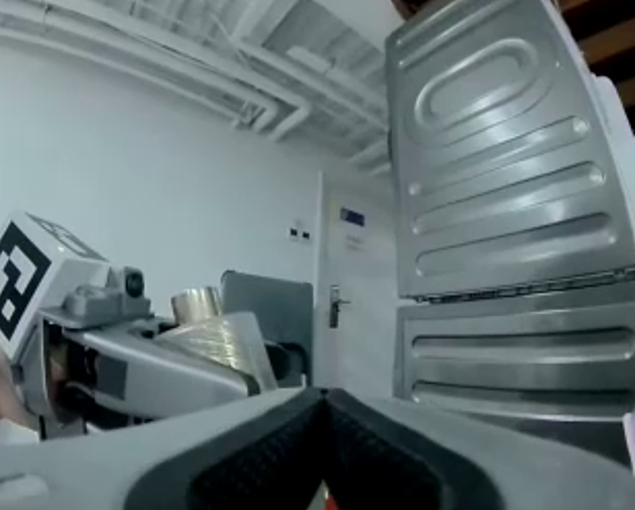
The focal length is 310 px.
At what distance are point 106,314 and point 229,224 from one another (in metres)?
1.946

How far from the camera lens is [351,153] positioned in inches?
116.07

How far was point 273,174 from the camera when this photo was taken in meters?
2.339

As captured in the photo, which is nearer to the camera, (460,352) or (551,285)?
(551,285)

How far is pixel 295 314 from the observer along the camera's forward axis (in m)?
2.015

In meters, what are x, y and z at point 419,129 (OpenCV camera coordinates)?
(0.256, -0.314, 0.717)

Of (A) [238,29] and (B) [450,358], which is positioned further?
(A) [238,29]

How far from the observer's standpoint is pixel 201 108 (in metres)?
2.040

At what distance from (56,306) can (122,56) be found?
229.7cm

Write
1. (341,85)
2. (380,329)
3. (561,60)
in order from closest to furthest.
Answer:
(561,60) → (341,85) → (380,329)

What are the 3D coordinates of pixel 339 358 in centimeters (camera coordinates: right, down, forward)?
(16.7, 81.6, 240.4)

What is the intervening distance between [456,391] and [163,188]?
186.8 cm

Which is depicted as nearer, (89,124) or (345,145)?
(89,124)

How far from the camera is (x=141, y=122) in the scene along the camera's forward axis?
1.754 meters

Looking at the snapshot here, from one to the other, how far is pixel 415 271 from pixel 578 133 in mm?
426

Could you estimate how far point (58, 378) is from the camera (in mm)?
147

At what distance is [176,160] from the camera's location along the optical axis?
186.9 cm

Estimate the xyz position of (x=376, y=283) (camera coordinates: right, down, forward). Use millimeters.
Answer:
(540, 270, 2830)

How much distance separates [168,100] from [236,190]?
2.646 feet

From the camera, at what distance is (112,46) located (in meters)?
1.422

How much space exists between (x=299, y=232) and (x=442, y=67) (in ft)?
5.932

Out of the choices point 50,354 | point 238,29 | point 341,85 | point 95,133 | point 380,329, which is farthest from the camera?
point 380,329

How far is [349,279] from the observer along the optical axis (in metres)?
2.628
